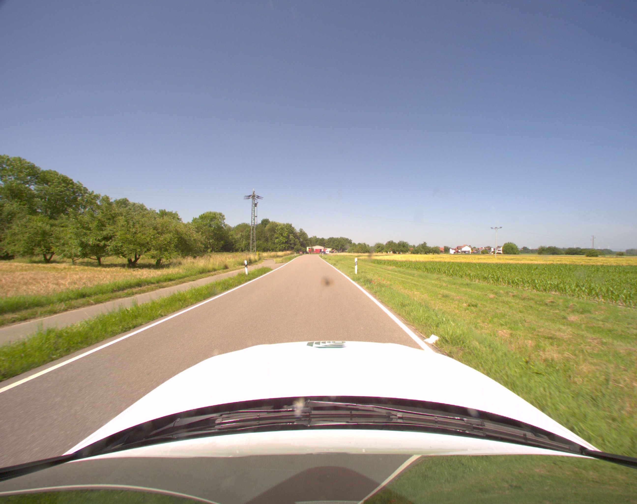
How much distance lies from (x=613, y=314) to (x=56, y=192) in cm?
7034

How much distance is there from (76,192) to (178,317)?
62.7 m

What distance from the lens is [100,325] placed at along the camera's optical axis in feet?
15.7

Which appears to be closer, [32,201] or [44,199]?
[32,201]

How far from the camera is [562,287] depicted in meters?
12.9

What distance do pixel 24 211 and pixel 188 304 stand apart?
57819 millimetres

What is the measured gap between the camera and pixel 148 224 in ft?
72.6

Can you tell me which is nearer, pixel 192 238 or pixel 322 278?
pixel 322 278

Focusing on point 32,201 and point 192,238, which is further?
point 32,201

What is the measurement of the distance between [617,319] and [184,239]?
26968 mm

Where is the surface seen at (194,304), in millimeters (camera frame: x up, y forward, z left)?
(-1649, 7396, 3984)

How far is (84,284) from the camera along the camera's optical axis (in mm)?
10707

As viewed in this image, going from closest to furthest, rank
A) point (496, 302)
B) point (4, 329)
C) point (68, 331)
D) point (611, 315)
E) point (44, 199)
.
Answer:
1. point (68, 331)
2. point (4, 329)
3. point (611, 315)
4. point (496, 302)
5. point (44, 199)

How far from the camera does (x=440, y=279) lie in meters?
19.1

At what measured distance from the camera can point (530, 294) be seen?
38.3 ft

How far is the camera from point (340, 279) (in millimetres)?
13321

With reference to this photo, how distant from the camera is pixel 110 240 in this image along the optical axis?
21.1m

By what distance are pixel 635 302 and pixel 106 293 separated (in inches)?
817

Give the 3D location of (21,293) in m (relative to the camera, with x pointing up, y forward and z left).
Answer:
(-1.44, 8.19, 10.35)

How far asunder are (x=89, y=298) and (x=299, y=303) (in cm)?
808

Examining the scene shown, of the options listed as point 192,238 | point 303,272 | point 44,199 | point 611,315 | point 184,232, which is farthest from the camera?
point 44,199

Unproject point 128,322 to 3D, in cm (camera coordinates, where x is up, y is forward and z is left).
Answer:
(-157, 526, 429)

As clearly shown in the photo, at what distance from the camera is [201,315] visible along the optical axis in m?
6.02
